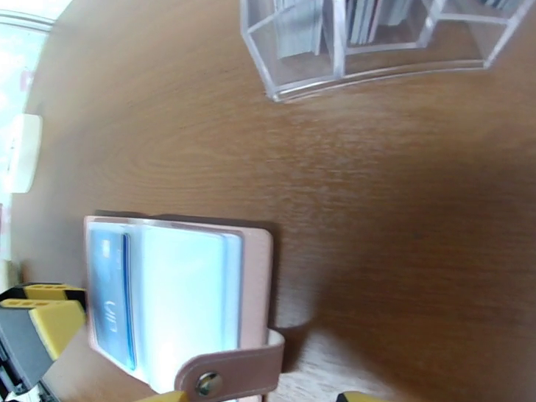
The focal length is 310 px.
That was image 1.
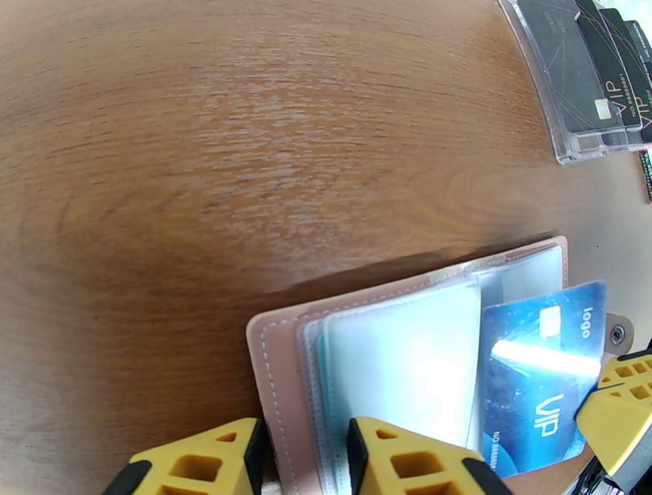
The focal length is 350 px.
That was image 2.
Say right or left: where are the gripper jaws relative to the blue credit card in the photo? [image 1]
right
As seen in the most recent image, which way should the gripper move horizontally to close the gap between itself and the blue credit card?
right
